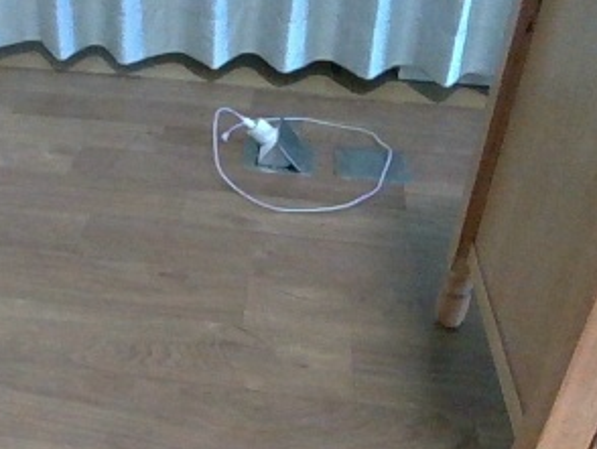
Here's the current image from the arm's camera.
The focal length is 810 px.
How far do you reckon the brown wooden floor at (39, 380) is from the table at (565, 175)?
Somewhere around 22.9 inches.

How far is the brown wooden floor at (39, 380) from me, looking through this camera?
Close to 34.7 inches.

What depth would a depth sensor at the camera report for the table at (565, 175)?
25.9 inches.

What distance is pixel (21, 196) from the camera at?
The camera is 47.8 inches from pixel (21, 196).

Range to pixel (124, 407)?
Roughly 34.0 inches from the viewpoint.

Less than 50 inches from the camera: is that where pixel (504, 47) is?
Yes.

